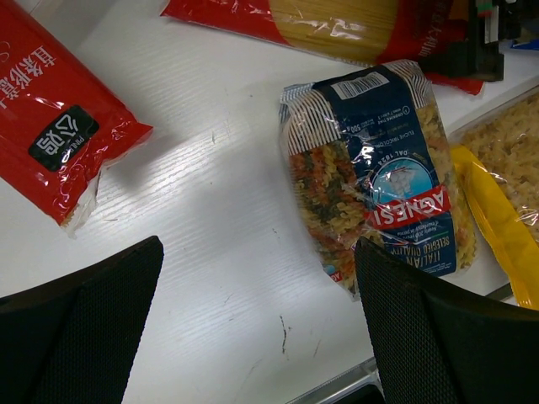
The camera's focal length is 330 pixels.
> Left or right of the gripper: the blue label at <407, 199>?
Right
> Along the tool's pointing axis, how far past the tip is the blue label at <407, 199> (millimetres)?
Roughly 85 mm
> L/R offset to the red spaghetti packet at <64, 125> from the tips (millimetres)?
114 mm left
> Along the gripper's axis, how far is the red spaghetti packet at <64, 125> ahead of the jaws (millimetres)?
Roughly 74 mm
